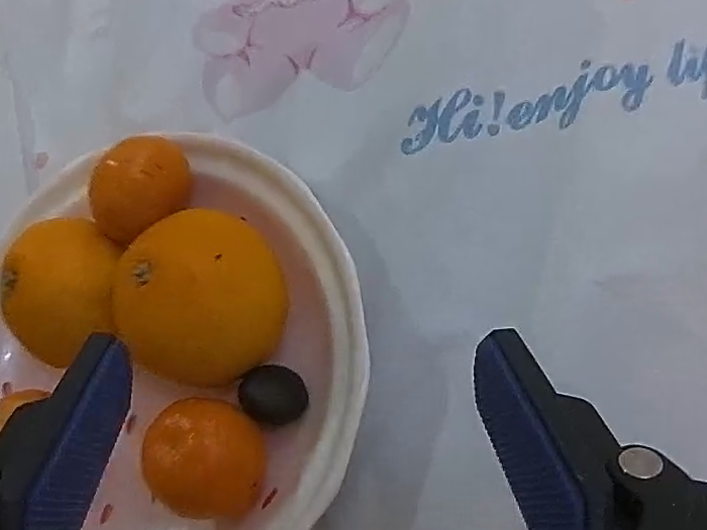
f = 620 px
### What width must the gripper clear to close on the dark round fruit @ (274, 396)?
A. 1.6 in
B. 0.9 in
B

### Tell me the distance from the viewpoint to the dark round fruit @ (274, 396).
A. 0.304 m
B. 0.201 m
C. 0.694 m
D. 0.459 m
B

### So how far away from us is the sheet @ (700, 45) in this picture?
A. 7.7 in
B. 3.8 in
A

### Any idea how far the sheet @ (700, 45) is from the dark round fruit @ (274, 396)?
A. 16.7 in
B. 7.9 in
B

